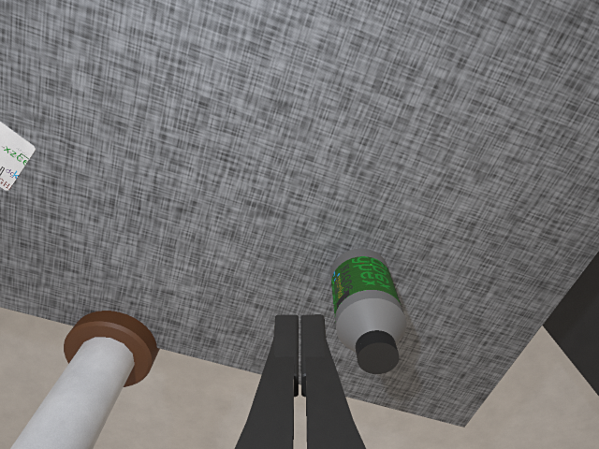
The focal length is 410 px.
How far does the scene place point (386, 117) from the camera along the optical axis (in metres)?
0.330

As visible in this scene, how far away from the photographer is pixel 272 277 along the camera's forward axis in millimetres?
398

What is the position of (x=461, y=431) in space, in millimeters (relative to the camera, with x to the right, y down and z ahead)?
(588, 750, 1480)

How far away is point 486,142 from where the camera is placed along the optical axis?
0.338 meters

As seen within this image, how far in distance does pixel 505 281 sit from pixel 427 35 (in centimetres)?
24.1

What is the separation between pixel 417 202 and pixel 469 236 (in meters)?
0.061

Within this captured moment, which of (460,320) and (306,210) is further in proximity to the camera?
(460,320)

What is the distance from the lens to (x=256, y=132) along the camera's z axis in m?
0.337

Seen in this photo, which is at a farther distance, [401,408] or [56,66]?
[401,408]

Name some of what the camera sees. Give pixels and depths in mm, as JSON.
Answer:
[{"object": "bottle", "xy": [367, 310], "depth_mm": 308}]

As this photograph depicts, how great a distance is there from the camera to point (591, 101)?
32.3cm

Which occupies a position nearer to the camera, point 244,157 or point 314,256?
point 244,157

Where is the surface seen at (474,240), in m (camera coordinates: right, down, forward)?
(0.161, 0.015, 0.378)

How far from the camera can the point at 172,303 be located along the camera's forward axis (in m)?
0.413

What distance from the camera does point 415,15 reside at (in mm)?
298

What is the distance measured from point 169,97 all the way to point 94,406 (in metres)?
0.266

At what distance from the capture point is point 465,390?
461 mm

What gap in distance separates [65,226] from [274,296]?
0.205m
